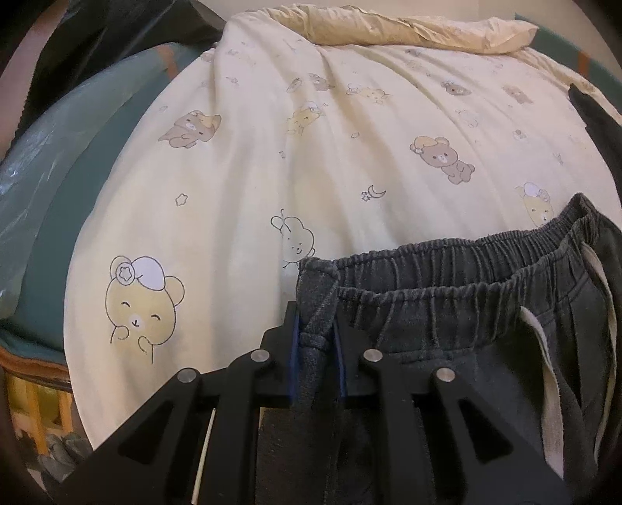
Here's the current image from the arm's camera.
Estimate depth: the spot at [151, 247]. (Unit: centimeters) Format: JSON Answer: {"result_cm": 12.8}
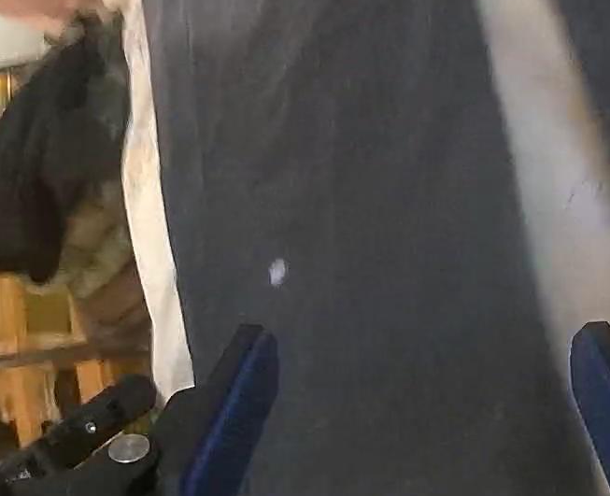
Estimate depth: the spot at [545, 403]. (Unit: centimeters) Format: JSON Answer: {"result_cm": 18.0}
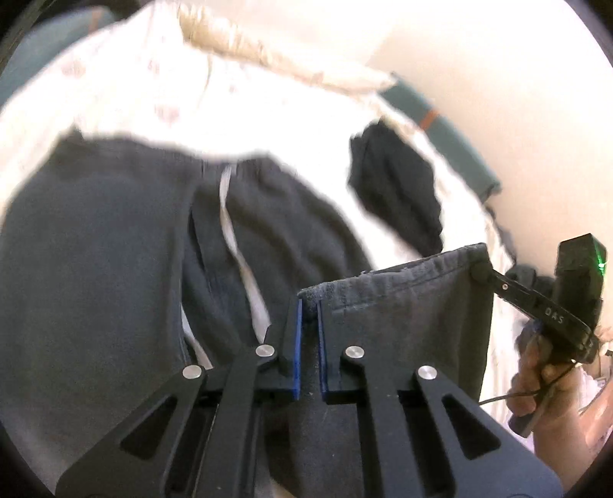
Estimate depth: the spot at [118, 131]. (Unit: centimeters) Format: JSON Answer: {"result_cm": 24.0}
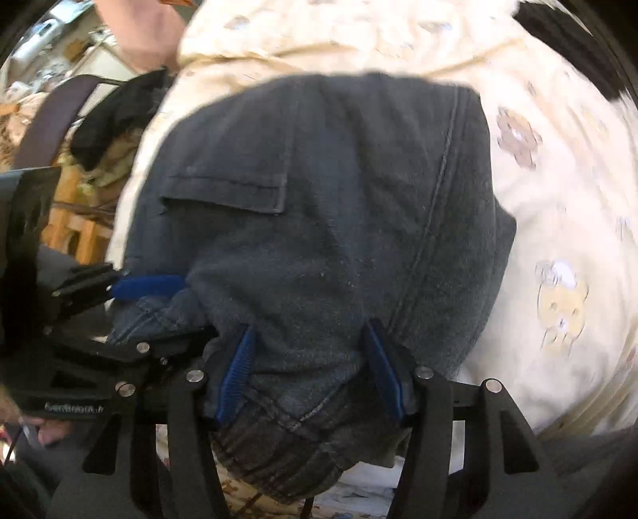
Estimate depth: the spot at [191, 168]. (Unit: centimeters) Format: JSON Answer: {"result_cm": 13.1}
